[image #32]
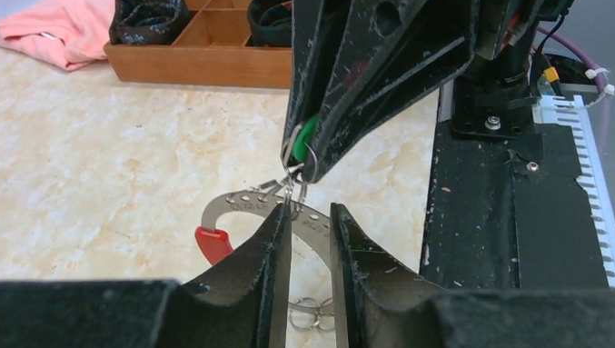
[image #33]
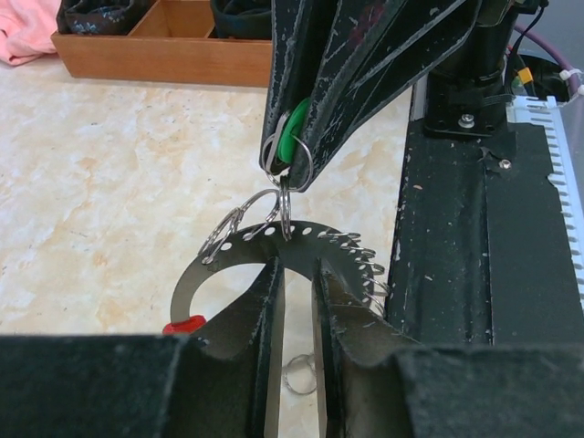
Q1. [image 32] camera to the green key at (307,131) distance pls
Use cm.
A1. 14.1 cm.

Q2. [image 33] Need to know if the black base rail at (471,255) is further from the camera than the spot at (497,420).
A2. Yes.

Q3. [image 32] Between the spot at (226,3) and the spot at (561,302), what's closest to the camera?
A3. The spot at (561,302).

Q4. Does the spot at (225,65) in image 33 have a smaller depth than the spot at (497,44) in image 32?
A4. No.

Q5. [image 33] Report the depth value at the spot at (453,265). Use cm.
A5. 26.5 cm.

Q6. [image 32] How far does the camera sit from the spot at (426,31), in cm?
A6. 13.0 cm.

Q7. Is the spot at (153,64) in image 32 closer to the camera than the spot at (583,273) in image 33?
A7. No.

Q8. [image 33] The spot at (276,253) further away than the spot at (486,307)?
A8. No.

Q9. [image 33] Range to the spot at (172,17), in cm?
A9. 46.3 cm.

